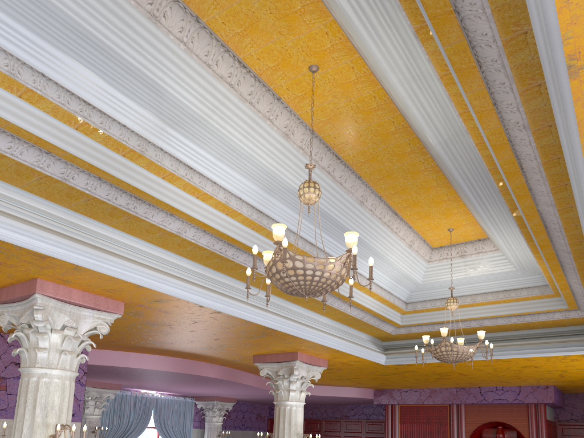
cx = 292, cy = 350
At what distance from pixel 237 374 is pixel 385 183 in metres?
6.53

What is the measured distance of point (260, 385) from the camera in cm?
1281

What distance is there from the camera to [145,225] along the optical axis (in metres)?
4.95

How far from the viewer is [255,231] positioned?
570cm

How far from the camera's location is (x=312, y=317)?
8.23m

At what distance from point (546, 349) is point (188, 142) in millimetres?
6732

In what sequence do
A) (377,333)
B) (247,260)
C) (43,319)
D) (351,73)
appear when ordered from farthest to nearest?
(377,333) > (247,260) > (43,319) > (351,73)

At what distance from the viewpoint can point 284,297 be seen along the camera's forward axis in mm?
7358

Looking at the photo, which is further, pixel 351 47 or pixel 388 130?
pixel 388 130

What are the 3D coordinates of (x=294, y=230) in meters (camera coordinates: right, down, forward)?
(0.03, -1.50, 6.13)

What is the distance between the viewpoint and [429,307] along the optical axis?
8.89m

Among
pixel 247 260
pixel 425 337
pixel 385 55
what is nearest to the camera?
pixel 385 55

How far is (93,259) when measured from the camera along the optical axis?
4.60m

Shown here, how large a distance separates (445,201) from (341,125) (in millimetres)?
2215

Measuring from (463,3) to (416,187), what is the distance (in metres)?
3.99

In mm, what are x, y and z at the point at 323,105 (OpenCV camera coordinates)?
(309, -2391, 4765)

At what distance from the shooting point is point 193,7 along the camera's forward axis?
3715 mm

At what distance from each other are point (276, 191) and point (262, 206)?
9.4 inches

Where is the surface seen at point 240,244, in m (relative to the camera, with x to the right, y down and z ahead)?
(-0.59, -1.21, 5.63)

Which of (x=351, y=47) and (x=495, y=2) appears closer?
(x=495, y=2)

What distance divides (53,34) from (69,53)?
17cm

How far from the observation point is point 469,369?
1021 cm
